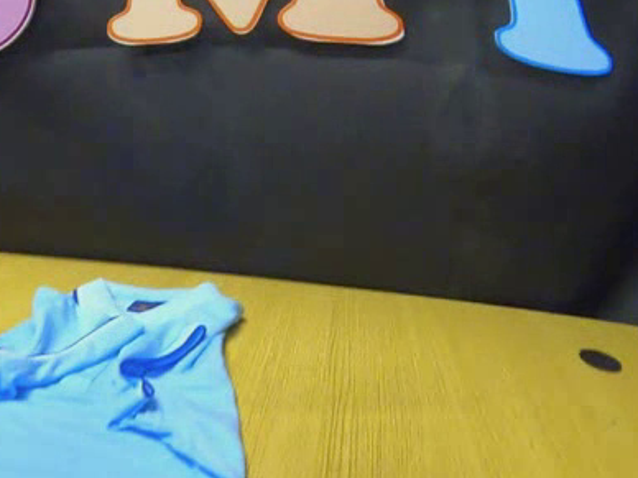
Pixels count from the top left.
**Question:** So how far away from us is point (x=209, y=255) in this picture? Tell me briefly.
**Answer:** Maybe 67.5cm.

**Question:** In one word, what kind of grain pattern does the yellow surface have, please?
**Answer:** Wood

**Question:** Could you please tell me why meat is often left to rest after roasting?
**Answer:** Resting lets the juices settle back through the meat, so it stays moist when it is carved.

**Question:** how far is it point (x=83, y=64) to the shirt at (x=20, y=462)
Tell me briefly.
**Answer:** roughly 55.3cm

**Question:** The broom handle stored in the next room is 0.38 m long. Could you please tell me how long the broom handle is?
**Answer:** The broom handle is 0.38 m long.

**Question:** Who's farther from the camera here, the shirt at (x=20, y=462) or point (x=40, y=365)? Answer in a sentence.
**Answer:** I think point (x=40, y=365).

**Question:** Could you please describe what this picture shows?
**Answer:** A light blue garment with darker blue trim lies on a yellow wood-look surface, in front of a black backdrop with the lower parts of colourful cut-out letters along the top.

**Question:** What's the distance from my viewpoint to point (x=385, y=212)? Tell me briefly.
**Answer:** Roughly 65.3cm from the viewpoint.

